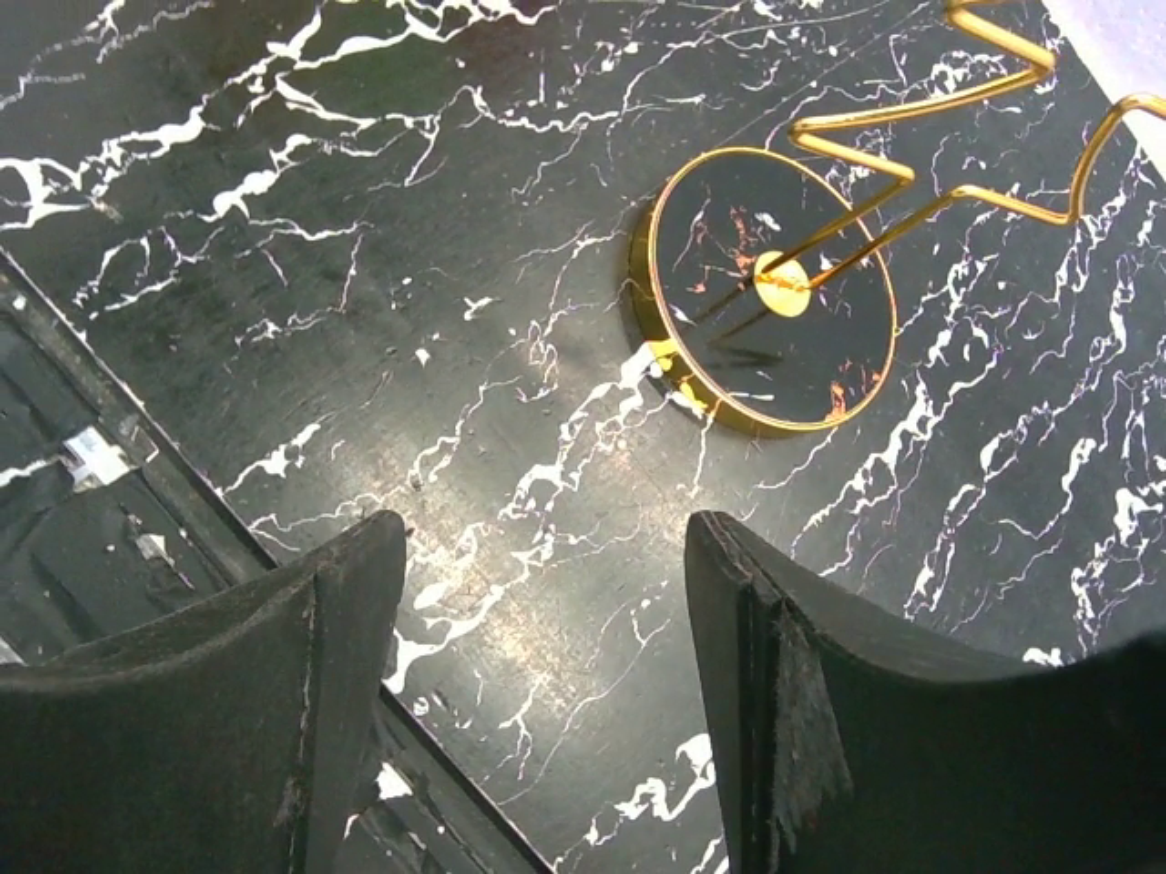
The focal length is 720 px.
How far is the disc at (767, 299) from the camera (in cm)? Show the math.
Actual span ≈ 15.2 cm
Opposite edges: (662, 193), (870, 402)
Span in the image = √((870 − 662)² + (402 − 193)²) = 295 px
Depth = focal length × actual span ÷ span in the image = 720 × 15.2 ÷ 295 = 37.1 cm
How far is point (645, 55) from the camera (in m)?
0.39
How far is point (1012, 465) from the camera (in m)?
0.44
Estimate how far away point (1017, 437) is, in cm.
44.6
